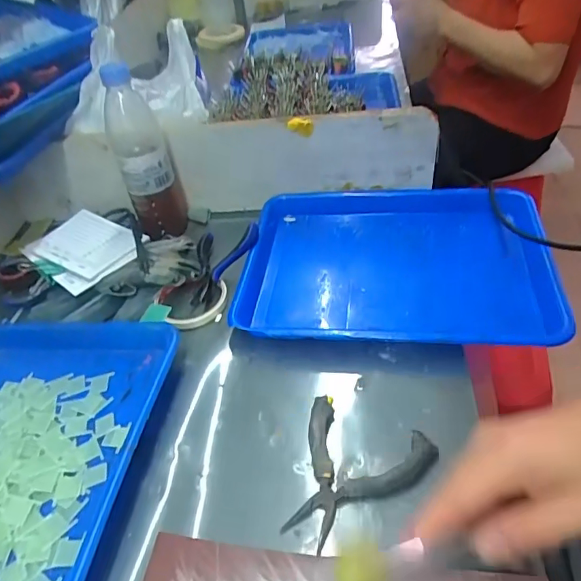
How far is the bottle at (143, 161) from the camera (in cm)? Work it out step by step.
Endpoints: (108, 63), (173, 236)
Real size: about 23.0 cm
Size in pixels = sqrt((173 - 108)^2 + (236 - 63)^2) = 185 px
Focal length: about 490 px
Depth = focal length * real size / size in pixels = 490 * 23.0 / 185 = 60.9 cm
